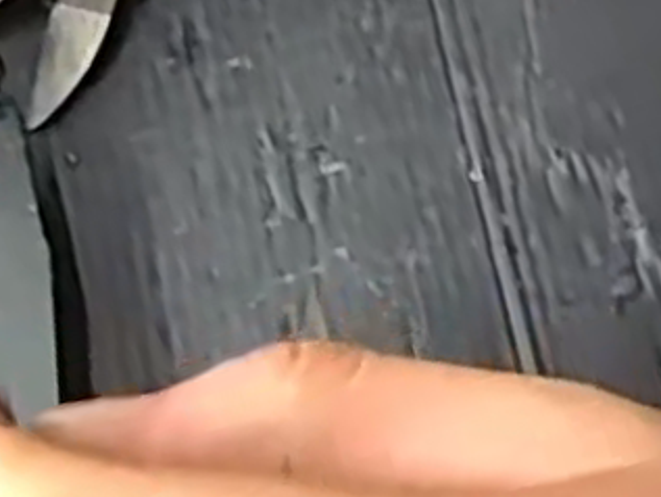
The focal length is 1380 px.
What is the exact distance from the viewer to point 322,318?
22.4cm

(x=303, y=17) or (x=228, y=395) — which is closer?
(x=228, y=395)

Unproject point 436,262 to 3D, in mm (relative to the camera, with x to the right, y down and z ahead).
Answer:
(17, 2, 227)

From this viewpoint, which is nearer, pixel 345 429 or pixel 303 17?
pixel 345 429

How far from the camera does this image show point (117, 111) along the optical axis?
23.7cm

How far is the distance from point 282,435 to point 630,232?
0.320 feet

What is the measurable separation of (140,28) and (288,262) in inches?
1.99

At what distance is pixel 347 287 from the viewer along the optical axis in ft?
0.740

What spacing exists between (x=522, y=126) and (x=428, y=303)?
3.6 cm

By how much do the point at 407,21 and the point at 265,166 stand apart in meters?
0.037

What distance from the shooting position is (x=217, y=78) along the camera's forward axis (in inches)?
9.47

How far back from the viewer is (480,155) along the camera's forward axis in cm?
23.5

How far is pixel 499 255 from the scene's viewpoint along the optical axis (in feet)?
0.750

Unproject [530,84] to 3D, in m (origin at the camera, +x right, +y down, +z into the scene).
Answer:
(0.034, -0.028, 0.240)

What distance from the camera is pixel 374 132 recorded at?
0.236 m

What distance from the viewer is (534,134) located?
0.775 ft

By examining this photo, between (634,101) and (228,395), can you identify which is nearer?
(228,395)

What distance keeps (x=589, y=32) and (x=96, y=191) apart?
0.089 metres

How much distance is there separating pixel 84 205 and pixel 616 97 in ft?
0.302

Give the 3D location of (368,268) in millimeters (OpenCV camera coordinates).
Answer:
(6, 3, 227)

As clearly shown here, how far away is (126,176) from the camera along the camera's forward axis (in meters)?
0.233
